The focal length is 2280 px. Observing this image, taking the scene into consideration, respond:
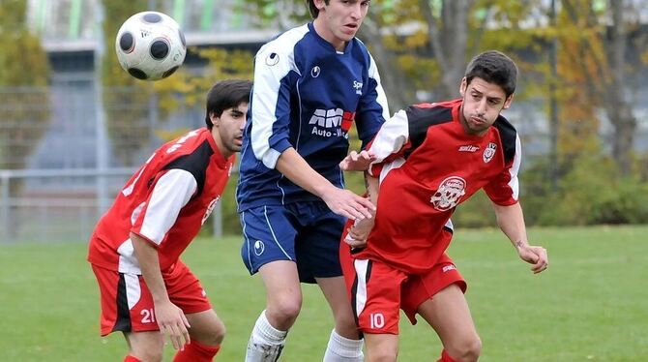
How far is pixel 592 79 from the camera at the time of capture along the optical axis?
4294cm

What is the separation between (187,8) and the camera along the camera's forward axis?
60.7 metres

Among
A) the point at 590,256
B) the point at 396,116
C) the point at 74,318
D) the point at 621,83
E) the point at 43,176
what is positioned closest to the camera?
the point at 396,116

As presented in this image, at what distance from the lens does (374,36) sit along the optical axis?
4103 cm

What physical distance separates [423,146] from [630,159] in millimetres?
30288

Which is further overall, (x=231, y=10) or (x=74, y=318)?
(x=231, y=10)

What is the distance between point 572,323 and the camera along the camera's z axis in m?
16.6

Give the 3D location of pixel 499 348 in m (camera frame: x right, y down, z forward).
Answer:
(1.14, 1.09, 14.77)

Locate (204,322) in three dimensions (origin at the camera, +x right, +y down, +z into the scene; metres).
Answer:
(-0.59, 0.70, 11.27)

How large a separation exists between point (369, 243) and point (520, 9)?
32.9 m

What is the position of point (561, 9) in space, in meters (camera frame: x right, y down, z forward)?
(4.58, -3.31, 43.87)

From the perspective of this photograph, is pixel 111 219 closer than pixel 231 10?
Yes

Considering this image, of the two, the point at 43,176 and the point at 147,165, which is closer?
the point at 147,165

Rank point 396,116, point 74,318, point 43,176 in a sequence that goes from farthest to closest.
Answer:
point 43,176 > point 74,318 > point 396,116

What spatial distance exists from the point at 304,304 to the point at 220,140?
8.91 m

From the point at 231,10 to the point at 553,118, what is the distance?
8.03 meters

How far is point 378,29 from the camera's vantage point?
4147 cm

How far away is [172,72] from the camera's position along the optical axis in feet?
40.7

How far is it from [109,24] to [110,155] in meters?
8.25

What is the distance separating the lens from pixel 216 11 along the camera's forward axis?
61562 millimetres

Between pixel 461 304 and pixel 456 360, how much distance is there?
305mm

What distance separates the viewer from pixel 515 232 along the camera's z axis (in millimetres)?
10820

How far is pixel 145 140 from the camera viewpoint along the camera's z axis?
40594mm
